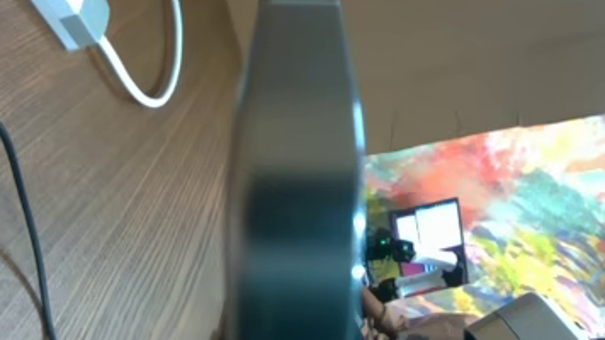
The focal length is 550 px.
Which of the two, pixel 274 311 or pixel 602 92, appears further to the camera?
pixel 602 92

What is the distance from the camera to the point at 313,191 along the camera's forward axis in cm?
4.9

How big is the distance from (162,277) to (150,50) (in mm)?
221

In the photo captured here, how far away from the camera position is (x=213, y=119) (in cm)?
69.8

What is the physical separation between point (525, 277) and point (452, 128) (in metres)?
2.021

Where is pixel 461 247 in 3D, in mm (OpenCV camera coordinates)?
(732, 356, 2586)

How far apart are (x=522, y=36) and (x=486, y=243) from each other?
193.7 cm

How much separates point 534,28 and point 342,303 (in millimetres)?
925

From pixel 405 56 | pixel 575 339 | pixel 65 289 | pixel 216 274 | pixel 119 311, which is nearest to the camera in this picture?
pixel 575 339

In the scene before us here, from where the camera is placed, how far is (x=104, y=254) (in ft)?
1.315

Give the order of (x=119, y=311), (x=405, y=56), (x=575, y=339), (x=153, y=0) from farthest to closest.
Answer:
(x=405, y=56) > (x=153, y=0) > (x=119, y=311) > (x=575, y=339)

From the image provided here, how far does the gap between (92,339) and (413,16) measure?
0.686 metres

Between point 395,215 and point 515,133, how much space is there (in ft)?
2.136

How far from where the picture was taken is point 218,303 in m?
0.621

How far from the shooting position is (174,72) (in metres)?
0.567

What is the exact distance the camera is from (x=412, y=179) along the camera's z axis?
8.459ft

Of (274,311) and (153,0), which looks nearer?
(274,311)

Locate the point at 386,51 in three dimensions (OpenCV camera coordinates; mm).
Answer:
(136, -192, 893)

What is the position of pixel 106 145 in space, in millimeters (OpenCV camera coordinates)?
(-154, -19, 426)

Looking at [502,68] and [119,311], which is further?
[502,68]

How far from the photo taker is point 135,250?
0.445 meters

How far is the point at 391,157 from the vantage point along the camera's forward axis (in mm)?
2555

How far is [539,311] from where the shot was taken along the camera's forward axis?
5.89 inches
